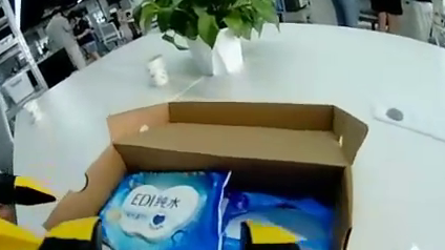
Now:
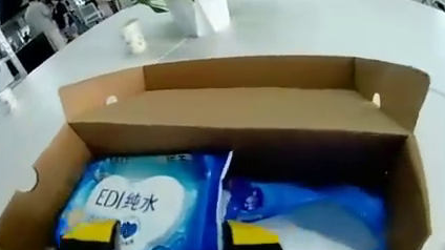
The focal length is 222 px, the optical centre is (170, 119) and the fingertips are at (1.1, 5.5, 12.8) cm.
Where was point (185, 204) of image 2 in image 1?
[198, 204]
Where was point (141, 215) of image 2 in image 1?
[168, 210]
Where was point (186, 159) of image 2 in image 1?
[200, 174]
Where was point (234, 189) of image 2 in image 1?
[231, 196]
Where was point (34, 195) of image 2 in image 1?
[82, 195]
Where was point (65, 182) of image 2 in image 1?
[106, 188]
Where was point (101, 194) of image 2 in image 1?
[136, 197]
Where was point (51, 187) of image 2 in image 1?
[96, 190]
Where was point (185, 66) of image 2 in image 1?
[202, 106]
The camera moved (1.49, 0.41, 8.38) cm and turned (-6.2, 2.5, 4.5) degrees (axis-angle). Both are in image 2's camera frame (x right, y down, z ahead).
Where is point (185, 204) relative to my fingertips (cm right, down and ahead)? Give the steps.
In image 1: (198, 204)
Lens distortion: too large to triangulate
Depth by eye ≈ 13.5 cm
Right of the camera ≈ 1.0 cm
Down from the camera ≈ 5.4 cm
From the fingertips = (right, down, depth) - fingertips = (1.0, 5.4, 13.5) - (1.1, 5.5, 12.8) = (-0.1, -0.1, 0.7) cm
Is that point where the fingertips would close? maybe
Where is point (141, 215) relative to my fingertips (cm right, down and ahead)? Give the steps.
In image 1: (168, 210)
Lens distortion: small
With the camera's turn undone = (168, 210) rotated by (6.2, -2.5, -4.5) degrees = (165, 183)
Parallax in y = 183 - 215 = -32 px
Pixels from centre = 183 - 119 = 64 px
Depth = (focal length * move down - pixels from centre * move ahead) / parallax = (222 * 0.41 - 64 * 8.38) / (-32) = (91.02 - 536.32) / (-32) = -445.3 / (-32) = 13.9 cm
Right of the camera ≈ -2.0 cm
Down from the camera ≈ 6.5 cm
From the fingertips = (right, down, depth) - fingertips = (-2.0, 6.5, 13.9) - (1.1, 5.5, 12.8) = (-3.1, 1.0, 1.1) cm
Is that point where the fingertips would close? maybe
